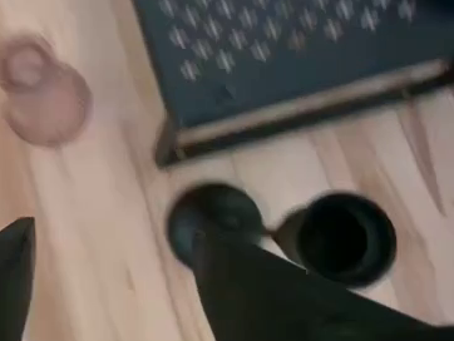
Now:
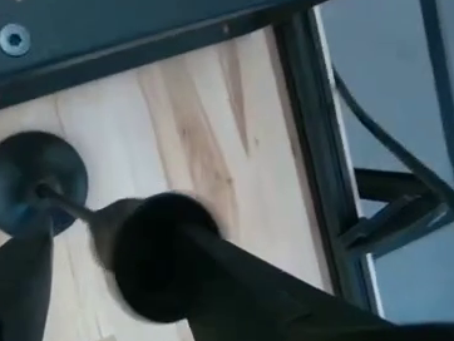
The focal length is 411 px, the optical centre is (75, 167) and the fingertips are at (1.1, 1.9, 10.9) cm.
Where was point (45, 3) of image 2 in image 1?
[247, 71]
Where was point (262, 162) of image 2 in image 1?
out of view
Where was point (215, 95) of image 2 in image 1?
[397, 156]
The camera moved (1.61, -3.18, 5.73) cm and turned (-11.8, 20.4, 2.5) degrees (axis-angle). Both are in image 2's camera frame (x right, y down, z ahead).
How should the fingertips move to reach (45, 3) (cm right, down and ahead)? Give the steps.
In image 1: (247, 71)
Lens distortion: small
With the camera's turn undone = (247, 71) rotated by (11.8, -20.4, -2.5) degrees = (91, -17)
Disparity in x = 91 - 45 = 46 px
Pixels from centre = 91 - 75 = 16 px
Depth = (focal length * move right - pixels from centre * move ahead) / disparity = (411 * 1.61 - 16 * 5.73) / 46 = (661.71 - 91.68) / 46 = 570.03 / 46 = 12.4 cm
Right of the camera = (x - centre x) * depth / focal length = (45 - 75) * 12.4 / 411 = -0.9 cm
Down from the camera = (y - centre y) * depth / focal length = (3 - 167) * 12.4 / 411 = -4.9 cm
Offset = (right, down, depth) - fingertips = (-0.9, -4.9, 12.4) - (1.1, 1.9, 10.9) = (-2.0, -6.8, 1.5) cm
Between the fingers? no
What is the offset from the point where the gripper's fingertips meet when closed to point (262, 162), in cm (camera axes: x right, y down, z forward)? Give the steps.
In image 1: out of view, so can't triangulate
Estimated depth ≈ 30.2 cm
Right of the camera = (x - centre x) * depth / focal length = (262 - 75) * 30.2 / 411 = 13.7 cm
Down from the camera = (y - centre y) * depth / focal length = (162 - 167) * 30.2 / 411 = -0.4 cm
Offset = (right, down, depth) - fingertips = (13.7, -0.4, 30.2) - (1.1, 1.9, 10.9) = (12.6, -2.3, 19.3) cm
Between the fingers? no
